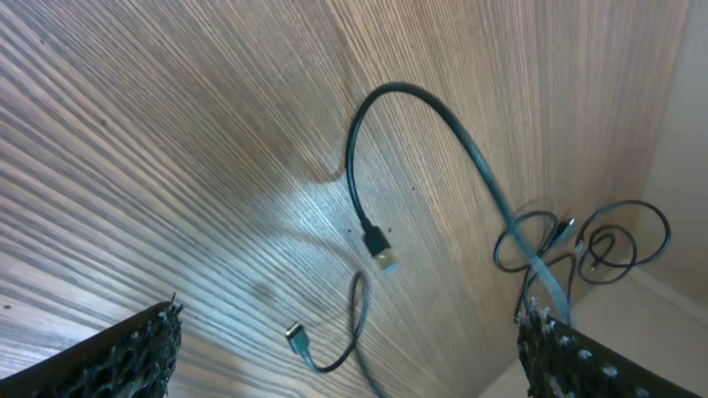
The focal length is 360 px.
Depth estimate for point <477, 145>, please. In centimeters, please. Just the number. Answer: 33.8
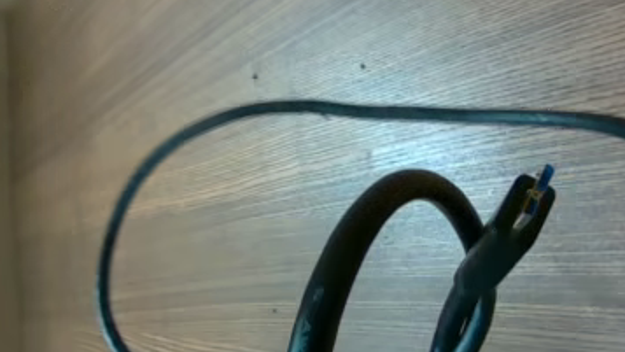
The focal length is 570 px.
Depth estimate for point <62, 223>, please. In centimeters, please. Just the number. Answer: 73.0
